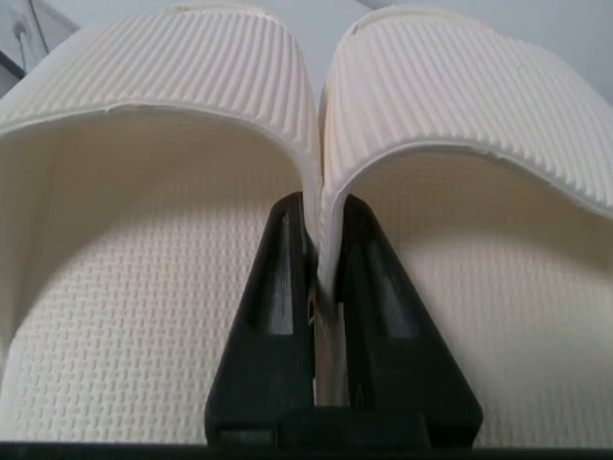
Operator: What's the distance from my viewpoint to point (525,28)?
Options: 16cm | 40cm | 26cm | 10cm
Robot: 40cm
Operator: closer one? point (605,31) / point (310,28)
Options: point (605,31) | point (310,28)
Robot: point (605,31)
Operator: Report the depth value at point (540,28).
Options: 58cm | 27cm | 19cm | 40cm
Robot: 40cm
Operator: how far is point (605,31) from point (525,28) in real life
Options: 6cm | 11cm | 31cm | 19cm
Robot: 6cm
